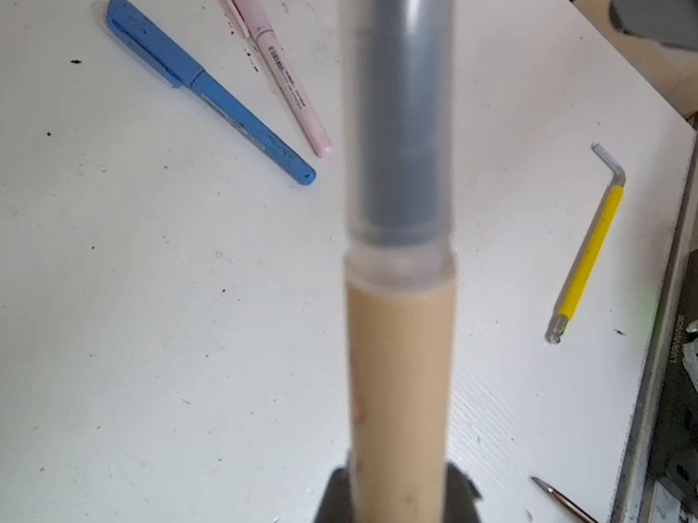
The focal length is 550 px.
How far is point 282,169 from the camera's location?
0.31 meters

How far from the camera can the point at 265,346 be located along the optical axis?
0.889ft

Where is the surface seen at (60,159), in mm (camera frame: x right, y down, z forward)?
(-131, -45, 260)

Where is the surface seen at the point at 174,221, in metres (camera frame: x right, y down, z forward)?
(-0.082, -0.020, 0.272)

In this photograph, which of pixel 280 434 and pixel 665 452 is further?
pixel 665 452

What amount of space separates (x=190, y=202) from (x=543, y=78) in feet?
1.04

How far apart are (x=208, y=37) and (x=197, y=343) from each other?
6.57 inches

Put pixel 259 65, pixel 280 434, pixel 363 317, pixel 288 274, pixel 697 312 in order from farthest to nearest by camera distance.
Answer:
1. pixel 697 312
2. pixel 259 65
3. pixel 288 274
4. pixel 280 434
5. pixel 363 317

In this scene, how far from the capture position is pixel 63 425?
230mm

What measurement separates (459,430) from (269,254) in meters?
0.13

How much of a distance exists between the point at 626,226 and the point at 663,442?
154mm

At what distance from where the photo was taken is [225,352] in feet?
0.86

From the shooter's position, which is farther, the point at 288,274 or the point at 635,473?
the point at 635,473

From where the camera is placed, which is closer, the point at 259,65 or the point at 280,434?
the point at 280,434

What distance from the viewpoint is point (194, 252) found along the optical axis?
271mm

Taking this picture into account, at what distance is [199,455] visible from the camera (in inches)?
9.64

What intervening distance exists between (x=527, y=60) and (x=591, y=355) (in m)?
0.23

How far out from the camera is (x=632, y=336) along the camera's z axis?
1.240 ft

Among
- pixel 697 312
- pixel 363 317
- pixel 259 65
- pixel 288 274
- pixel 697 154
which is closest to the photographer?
pixel 363 317

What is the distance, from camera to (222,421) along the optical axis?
0.25 m

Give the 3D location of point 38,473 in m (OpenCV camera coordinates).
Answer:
(-0.111, 0.070, 0.222)

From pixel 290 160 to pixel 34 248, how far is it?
124mm

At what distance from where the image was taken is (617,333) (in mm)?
373
